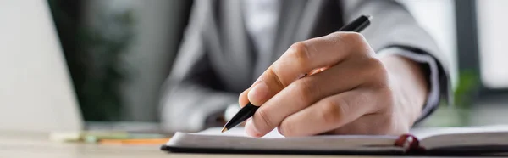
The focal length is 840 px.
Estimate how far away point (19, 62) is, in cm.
72.0
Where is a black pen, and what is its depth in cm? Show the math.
Location: (251, 107)
Edge pixels: (221, 131), (368, 15)
Size in pixels = √((368 - 221)² + (131 - 15)²) = 187 px
Actual size ≈ 12.3 cm
Distance from the camera = focal length · actual size / size in pixels = 840 · 12.3 / 187 = 55.3 cm
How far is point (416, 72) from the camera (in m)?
0.719
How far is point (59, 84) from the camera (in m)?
0.737
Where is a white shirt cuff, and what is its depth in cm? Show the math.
Location: (432, 78)
Edge pixels: (398, 47), (438, 104)
Size in pixels = √((438 - 398)² + (104 - 47)²) = 70 px
Actual size ≈ 5.9 cm
Distance from the camera = focal length · actual size / size in pixels = 840 · 5.9 / 70 = 70.8 cm
